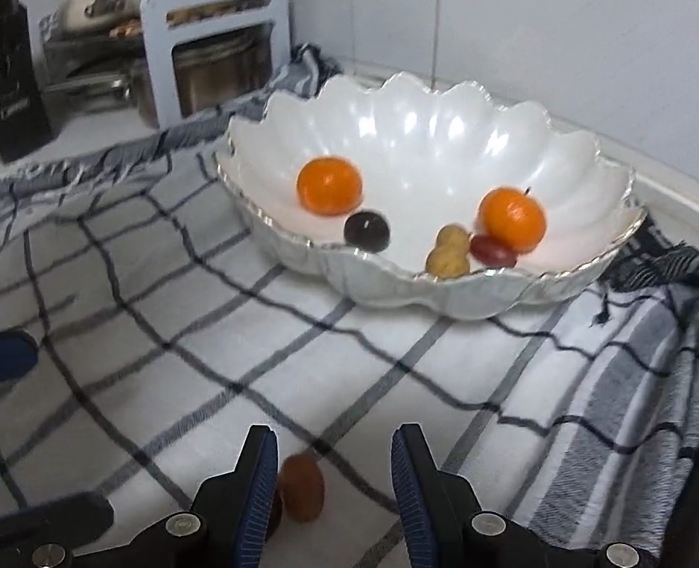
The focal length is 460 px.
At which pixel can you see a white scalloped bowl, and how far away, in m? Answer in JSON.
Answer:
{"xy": [587, 159], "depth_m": 0.319}

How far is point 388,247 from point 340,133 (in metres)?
0.14

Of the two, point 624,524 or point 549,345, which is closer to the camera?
point 624,524

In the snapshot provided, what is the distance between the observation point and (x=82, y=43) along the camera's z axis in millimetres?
475

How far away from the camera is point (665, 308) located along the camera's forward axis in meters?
0.25

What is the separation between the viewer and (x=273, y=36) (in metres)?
0.48

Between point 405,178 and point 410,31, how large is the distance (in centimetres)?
18.3

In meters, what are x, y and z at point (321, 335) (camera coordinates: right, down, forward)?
(-0.015, 0.028, 0.253)

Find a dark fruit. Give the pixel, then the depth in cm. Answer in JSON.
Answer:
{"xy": [367, 232], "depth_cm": 28.3}

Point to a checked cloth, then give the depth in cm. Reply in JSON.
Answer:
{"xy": [177, 308], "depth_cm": 26.7}

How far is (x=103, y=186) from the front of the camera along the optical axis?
39.5 cm

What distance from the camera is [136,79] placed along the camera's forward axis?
48.0cm

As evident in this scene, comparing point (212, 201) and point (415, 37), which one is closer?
point (212, 201)

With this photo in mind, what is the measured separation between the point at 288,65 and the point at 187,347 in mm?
385

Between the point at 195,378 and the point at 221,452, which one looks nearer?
the point at 221,452

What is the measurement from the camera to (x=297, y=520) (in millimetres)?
168

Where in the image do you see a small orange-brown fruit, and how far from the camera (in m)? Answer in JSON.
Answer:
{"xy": [302, 486], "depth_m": 0.173}

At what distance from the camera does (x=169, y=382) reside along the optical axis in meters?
0.23

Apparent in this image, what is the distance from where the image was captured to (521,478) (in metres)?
0.18

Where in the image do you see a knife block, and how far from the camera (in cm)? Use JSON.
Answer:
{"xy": [0, 76], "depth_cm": 41.0}

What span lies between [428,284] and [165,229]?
0.23 m

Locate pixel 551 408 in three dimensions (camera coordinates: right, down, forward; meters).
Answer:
(0.105, 0.062, 0.215)
